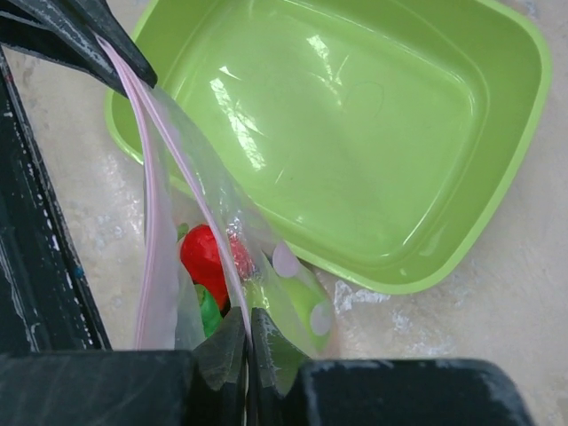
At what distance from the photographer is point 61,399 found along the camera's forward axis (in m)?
0.030

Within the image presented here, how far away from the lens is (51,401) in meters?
0.029

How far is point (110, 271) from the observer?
407mm

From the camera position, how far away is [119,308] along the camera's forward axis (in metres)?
0.401

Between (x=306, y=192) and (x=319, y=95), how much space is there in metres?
0.108

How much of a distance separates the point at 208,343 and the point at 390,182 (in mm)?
344

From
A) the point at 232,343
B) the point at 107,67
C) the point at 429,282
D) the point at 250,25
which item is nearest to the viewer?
the point at 232,343

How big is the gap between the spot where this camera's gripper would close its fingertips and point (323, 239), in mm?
263

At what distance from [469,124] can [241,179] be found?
0.801 ft

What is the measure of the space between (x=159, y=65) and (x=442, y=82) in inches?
11.84

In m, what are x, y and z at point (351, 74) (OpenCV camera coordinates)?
(0.073, -0.151, 0.427)

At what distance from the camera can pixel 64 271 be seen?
1.329 ft

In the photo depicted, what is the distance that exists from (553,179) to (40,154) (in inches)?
21.98

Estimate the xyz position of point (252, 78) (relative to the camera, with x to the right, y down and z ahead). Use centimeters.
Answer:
(-3.6, -15.0, 42.9)

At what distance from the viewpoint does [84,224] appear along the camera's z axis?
0.415m

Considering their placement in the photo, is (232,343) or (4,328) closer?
(232,343)

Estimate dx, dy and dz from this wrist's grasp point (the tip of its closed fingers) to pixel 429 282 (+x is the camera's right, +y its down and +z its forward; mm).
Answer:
(130, 19, 174)

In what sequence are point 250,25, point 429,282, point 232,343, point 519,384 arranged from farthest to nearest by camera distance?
point 250,25, point 519,384, point 429,282, point 232,343

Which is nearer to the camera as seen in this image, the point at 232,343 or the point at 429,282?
the point at 232,343

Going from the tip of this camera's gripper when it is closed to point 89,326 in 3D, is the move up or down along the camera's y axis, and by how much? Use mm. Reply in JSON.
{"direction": "down", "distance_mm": 84}

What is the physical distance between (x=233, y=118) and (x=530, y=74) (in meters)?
0.280

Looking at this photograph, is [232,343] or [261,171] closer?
[232,343]

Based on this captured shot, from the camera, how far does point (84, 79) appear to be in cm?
43.9

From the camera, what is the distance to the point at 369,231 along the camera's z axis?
404mm

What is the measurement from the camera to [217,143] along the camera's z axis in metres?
0.421

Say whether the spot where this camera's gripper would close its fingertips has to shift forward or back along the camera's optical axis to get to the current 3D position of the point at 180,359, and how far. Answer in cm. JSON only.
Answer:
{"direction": "back", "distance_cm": 11.2}

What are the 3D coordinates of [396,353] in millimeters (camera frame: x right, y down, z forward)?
(111, 140, 389)
